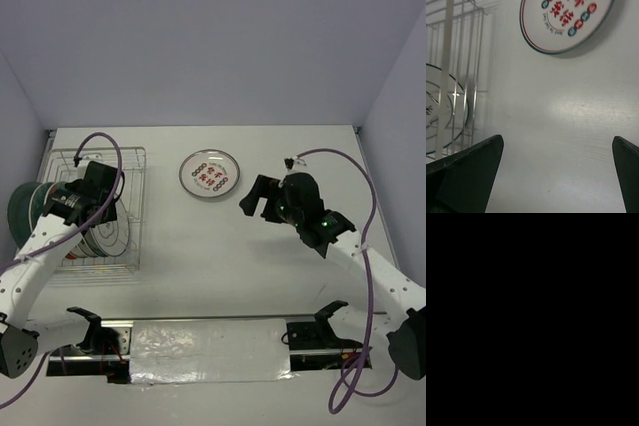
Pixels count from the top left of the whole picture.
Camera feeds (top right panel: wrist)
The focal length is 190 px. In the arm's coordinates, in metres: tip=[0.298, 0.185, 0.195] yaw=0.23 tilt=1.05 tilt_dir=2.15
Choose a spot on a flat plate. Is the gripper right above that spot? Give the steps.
Flat plate: pixel (560, 20)
Going straight down, the gripper lands at: (616, 138)
Gap right in the picture ≈ -0.088 m
Gap up in the picture ≈ 0.211 m
Picture right, in the arm's axes = (cos(yaw), sin(yaw)) = (cos(0.23), sin(0.23)) = (0.974, 0.228)
Picture up, in the arm's axes = (-sin(yaw), cos(yaw)) = (-0.228, 0.974)
Move = gap right * picture right + gap up * picture up = -0.088 * (0.974, 0.228) + 0.211 * (-0.228, 0.974) = (-0.134, 0.185) m
New position = tip + move = (0.298, 0.185) + (-0.134, 0.185) = (0.164, 0.370) m
Length of the move = sqrt((-0.134)^2 + 0.185^2) = 0.228 m
Lined up (within 0.02 m)? 0.228 >= 0.02, so no
